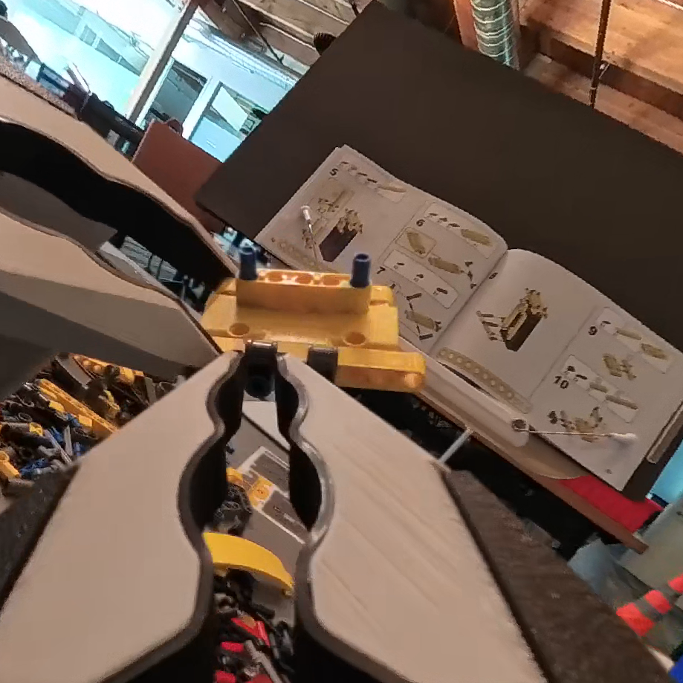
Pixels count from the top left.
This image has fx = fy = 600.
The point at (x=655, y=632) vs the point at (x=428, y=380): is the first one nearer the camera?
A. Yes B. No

B

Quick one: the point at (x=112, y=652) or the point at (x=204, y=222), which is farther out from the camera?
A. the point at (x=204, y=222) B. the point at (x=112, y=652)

A

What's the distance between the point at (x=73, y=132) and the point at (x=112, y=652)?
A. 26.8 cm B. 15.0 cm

B

